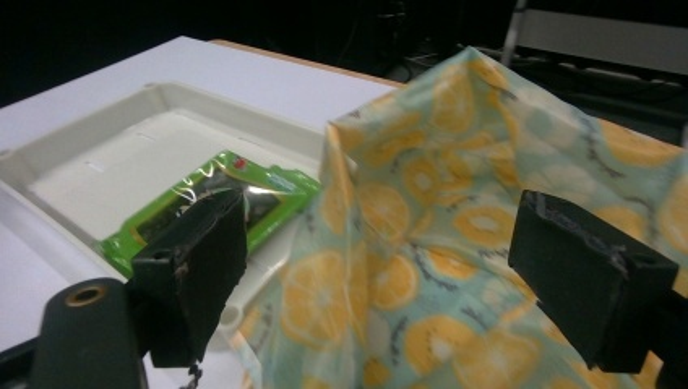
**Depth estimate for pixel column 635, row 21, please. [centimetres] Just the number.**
135.8

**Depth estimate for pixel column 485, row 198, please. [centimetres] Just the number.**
30.1

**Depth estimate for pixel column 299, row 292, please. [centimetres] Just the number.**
17.9

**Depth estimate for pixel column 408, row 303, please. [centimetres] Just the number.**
24.5

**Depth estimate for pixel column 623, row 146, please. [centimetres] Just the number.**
20.5

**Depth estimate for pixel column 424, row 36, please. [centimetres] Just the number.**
203.9

